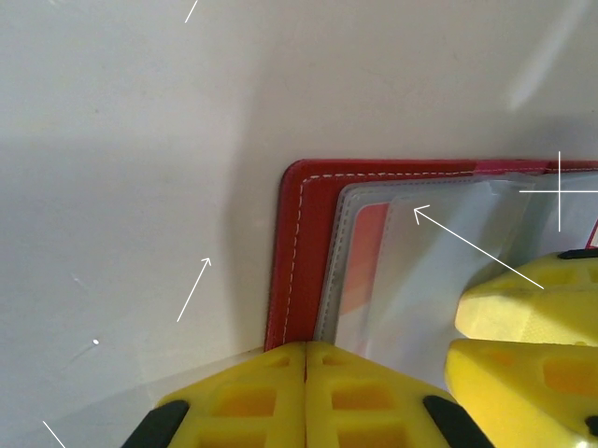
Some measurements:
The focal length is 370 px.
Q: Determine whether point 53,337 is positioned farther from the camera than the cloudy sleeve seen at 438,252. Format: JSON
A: {"value": false}
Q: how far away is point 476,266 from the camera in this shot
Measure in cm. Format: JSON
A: {"value_cm": 11.8}
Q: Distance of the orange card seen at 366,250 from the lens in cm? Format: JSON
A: {"value_cm": 8.7}
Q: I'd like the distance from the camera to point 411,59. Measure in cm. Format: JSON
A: {"value_cm": 7.8}
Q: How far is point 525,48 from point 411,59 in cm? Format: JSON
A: {"value_cm": 4.3}
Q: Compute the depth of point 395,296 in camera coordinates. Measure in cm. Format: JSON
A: {"value_cm": 10.0}
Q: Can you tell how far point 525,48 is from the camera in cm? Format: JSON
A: {"value_cm": 9.7}
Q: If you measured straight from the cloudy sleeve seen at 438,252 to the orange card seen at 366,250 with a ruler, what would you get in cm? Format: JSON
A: {"value_cm": 2.8}
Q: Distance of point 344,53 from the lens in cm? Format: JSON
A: {"value_cm": 6.9}
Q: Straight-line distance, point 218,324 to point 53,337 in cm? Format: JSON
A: {"value_cm": 2.9}
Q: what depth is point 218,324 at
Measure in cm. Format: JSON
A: {"value_cm": 7.7}
